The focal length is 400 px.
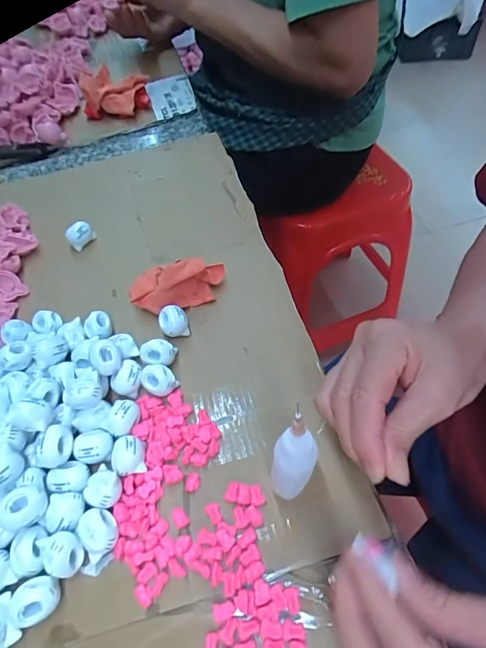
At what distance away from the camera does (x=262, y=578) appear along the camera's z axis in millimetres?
223

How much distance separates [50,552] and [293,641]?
138 millimetres

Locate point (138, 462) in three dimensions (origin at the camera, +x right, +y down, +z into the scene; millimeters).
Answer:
(-67, 88, 254)

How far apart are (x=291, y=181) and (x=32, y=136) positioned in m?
0.373

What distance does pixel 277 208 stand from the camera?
2.307ft

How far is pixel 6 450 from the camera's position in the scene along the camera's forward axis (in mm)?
242

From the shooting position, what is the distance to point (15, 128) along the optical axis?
480 mm

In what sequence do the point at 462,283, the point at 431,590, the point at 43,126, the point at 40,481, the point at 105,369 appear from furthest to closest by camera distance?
the point at 43,126 > the point at 462,283 > the point at 105,369 > the point at 40,481 > the point at 431,590

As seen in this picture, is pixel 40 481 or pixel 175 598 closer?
pixel 175 598

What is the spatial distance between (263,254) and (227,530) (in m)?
0.231

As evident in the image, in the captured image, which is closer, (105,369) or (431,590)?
(431,590)

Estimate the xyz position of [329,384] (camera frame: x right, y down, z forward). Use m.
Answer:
(0.052, 0.037, 0.243)

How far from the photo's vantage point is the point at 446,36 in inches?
63.97

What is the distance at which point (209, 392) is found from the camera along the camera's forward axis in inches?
11.64

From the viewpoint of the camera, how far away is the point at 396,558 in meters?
0.189

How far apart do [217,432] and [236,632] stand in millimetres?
110

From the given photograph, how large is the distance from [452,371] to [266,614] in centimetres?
16.6

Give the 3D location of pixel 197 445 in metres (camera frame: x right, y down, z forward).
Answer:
(-0.031, 0.082, 0.270)

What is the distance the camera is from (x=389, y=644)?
160 mm

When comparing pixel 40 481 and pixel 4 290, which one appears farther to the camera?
pixel 4 290

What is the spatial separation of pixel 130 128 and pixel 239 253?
0.877ft

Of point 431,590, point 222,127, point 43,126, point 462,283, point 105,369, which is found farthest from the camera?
point 222,127

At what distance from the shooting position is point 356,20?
17.05 inches
